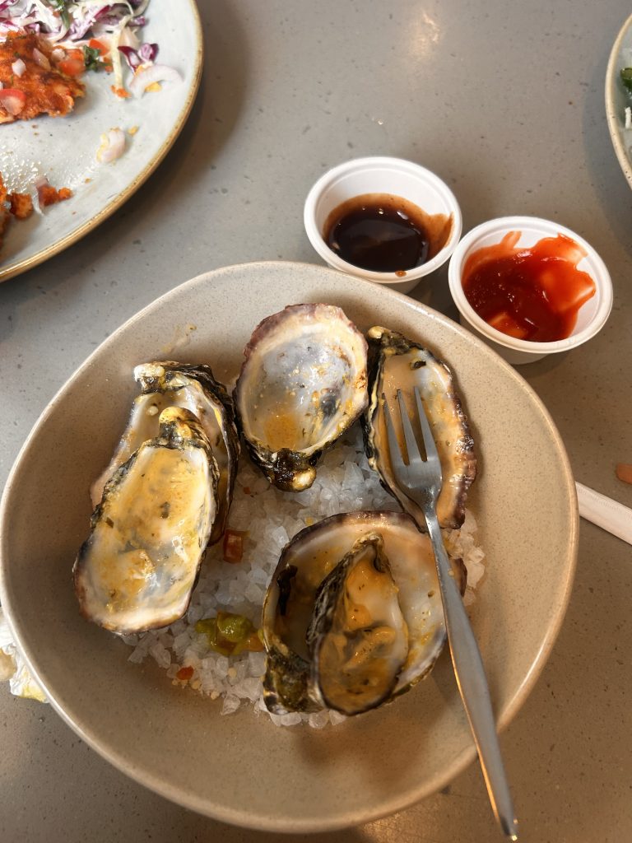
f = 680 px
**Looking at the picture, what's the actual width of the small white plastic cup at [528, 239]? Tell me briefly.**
I'd say 6.3 centimetres.

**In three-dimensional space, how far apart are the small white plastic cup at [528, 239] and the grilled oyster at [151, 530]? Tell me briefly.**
Somewhere around 18.3 centimetres.

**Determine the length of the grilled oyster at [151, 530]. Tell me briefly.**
Probably 7.6 centimetres.

